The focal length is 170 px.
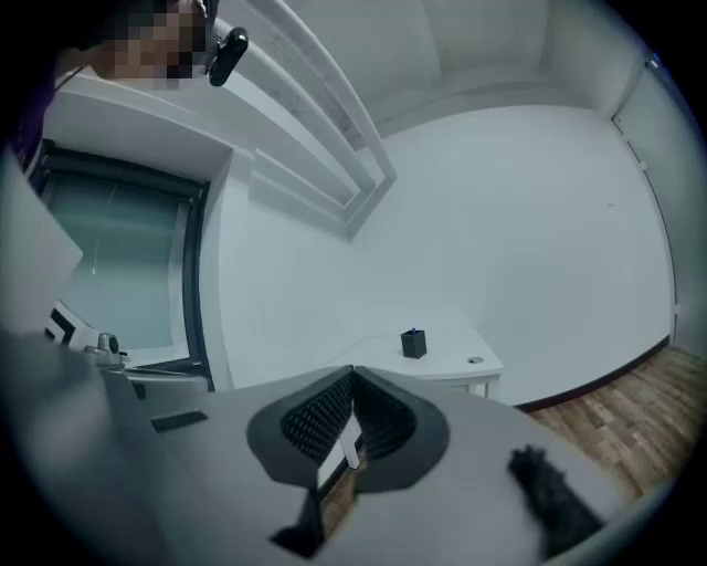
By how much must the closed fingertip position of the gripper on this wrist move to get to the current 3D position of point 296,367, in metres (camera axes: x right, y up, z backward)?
(-0.261, -0.344, -0.595)

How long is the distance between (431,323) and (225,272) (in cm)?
117.0

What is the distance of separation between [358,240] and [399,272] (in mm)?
446

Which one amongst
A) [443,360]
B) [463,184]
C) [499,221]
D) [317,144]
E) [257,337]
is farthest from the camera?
[317,144]

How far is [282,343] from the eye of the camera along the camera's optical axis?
67.2cm

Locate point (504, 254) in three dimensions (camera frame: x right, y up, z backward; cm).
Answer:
(96.4, 17.4, -85.5)

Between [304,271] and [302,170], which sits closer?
[304,271]

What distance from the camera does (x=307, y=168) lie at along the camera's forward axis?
3.292 feet

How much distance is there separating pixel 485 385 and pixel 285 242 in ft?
3.600

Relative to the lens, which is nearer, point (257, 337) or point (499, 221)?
point (257, 337)

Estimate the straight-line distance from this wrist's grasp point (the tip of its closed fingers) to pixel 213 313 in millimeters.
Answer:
591

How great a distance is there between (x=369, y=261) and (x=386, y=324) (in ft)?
1.672

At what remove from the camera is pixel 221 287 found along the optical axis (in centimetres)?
44.3

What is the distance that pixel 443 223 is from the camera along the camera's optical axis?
3.463 feet

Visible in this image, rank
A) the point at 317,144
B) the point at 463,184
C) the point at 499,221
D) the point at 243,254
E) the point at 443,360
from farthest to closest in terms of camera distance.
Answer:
the point at 317,144 > the point at 463,184 > the point at 499,221 > the point at 443,360 > the point at 243,254

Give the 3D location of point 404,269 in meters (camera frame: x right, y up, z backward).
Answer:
(0.367, 0.092, -1.183)

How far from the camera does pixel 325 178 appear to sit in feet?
3.783

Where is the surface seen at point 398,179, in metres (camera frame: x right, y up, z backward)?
(0.360, 0.842, -1.226)

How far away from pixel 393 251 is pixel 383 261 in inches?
4.21

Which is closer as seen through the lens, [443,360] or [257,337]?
[257,337]

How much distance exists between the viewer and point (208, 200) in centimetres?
60.1

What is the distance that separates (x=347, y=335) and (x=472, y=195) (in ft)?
4.324

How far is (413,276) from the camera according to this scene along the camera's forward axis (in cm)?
114.8

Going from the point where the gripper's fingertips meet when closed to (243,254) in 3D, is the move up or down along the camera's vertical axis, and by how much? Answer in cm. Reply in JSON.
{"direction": "up", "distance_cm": 15.0}

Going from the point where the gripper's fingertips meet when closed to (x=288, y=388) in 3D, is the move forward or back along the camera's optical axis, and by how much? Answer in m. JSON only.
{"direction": "back", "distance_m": 0.031}

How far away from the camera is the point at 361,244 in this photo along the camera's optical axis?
4.471 ft

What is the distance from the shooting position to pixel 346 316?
3.751 ft
